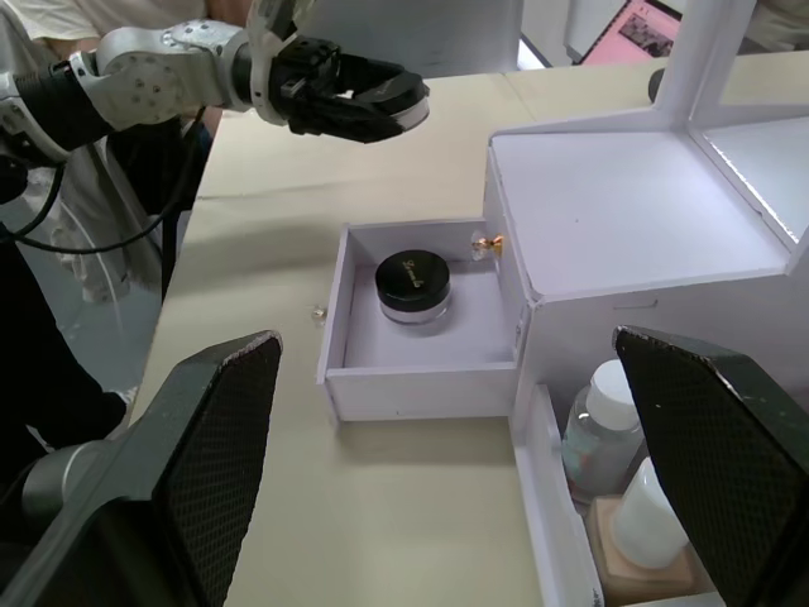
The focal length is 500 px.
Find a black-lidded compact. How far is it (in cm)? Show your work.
Location: (413, 277)
Edges: (377, 287), (449, 287)
Apparent size = 449 - 377 = 72 px
Actual size ~ 5.1 cm
Distance from the camera = focal length * actual size / apparent size = 500 * 5.1 / 72 = 35.4 cm
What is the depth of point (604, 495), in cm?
22.0
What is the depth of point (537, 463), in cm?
26.2
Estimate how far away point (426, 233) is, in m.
0.38
